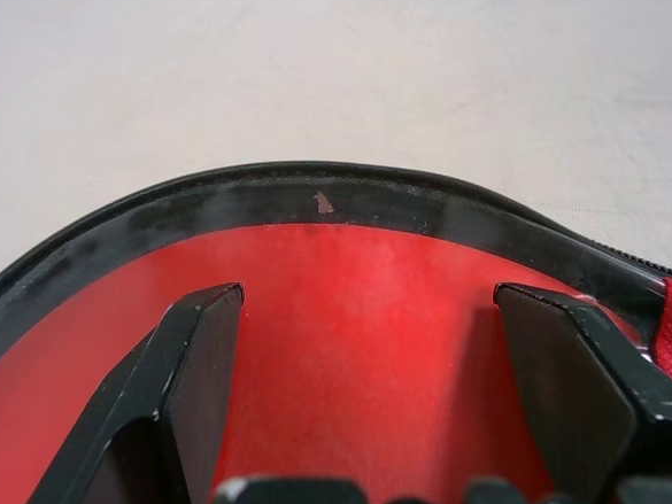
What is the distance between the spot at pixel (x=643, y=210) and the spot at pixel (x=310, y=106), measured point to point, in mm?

123 mm

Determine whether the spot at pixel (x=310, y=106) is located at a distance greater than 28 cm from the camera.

no

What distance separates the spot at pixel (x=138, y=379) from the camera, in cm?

6.2 cm

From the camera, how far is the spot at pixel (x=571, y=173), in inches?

5.8 in

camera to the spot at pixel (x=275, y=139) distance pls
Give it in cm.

17.1 cm

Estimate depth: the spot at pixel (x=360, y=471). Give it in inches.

3.4 in

